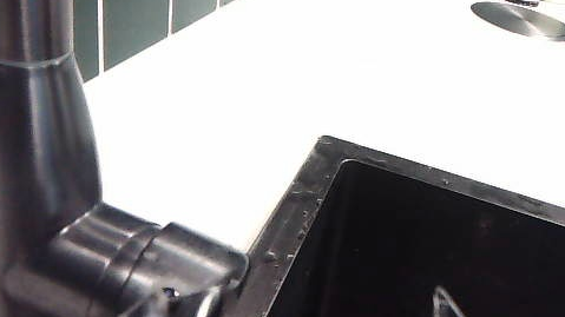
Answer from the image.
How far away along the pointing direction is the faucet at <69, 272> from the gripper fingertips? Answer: 5.0 centimeters
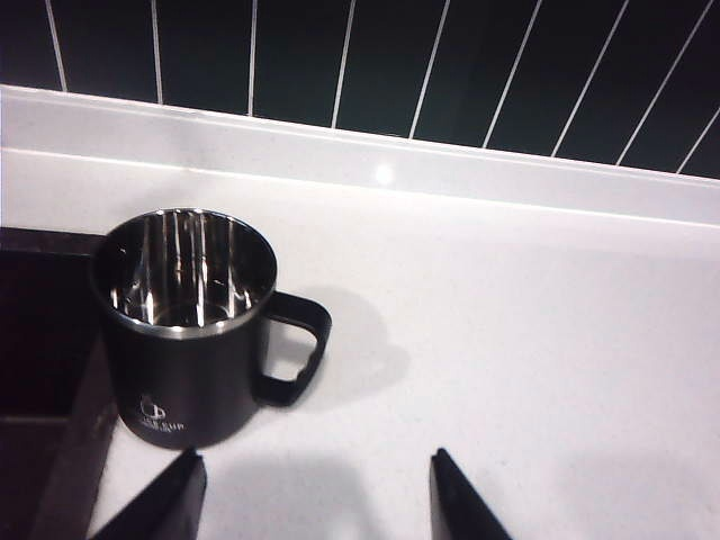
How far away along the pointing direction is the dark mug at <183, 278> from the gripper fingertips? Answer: 17.9 centimeters
